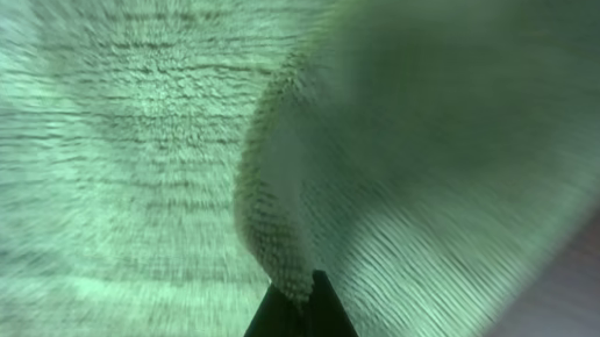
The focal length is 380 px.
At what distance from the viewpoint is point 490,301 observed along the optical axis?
0.14 m

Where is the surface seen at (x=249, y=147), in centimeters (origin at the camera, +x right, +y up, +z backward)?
(-1.6, 0.7, -12.0)

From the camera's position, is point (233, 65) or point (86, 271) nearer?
point (233, 65)

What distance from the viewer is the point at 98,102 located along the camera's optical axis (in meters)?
0.12

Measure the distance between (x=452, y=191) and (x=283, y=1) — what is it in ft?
0.26

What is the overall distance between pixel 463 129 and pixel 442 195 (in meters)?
0.02

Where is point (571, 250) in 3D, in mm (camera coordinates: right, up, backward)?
(96, -29, -134)

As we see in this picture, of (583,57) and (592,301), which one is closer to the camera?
(583,57)

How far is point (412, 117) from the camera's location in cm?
11.6

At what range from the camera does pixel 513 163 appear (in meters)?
0.12

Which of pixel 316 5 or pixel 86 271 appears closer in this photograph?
pixel 316 5

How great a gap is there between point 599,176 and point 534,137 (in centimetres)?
2.7

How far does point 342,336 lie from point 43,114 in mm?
114

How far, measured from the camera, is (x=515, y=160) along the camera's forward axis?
4.77 inches

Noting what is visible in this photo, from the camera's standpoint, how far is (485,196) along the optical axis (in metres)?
0.13

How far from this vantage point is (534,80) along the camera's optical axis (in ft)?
0.36

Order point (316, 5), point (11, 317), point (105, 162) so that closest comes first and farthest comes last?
point (316, 5)
point (105, 162)
point (11, 317)

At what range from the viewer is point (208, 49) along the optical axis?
0.11 m

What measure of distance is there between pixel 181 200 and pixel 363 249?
0.07 meters

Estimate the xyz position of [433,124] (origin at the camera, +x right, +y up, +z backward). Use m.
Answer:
(0.041, 0.013, -0.117)

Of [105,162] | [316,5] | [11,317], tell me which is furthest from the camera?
[11,317]

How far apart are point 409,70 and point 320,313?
73mm

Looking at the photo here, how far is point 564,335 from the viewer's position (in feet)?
0.49
